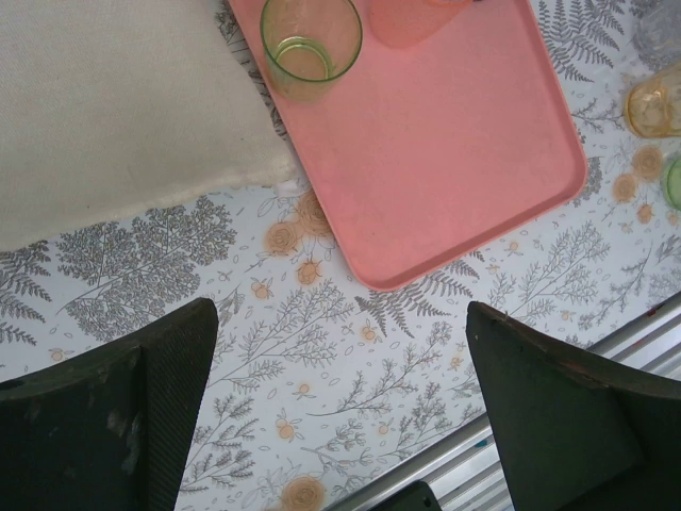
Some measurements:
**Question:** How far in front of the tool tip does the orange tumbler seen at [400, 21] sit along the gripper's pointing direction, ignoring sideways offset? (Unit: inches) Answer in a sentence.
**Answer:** Moving straight along its axis, the tool tip reaches the level of the orange tumbler seen at [400, 21] after 10.9 in.

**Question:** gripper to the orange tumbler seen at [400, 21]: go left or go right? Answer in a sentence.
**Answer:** Relative to my fingers, the orange tumbler seen at [400, 21] is on my right.

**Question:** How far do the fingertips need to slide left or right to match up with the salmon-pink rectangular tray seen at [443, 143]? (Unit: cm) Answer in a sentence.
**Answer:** The sideways correction needed to align the end effector with the salmon-pink rectangular tray seen at [443, 143] is 9.8 cm to the right.

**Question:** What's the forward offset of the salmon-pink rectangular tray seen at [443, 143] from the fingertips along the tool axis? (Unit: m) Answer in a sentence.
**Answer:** Along where the gripper points, the separation between its tips and the salmon-pink rectangular tray seen at [443, 143] is 0.260 m.

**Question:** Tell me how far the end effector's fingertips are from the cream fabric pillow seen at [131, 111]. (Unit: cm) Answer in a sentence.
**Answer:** The gap between the jaw tips and the cream fabric pillow seen at [131, 111] is about 18.1 cm.

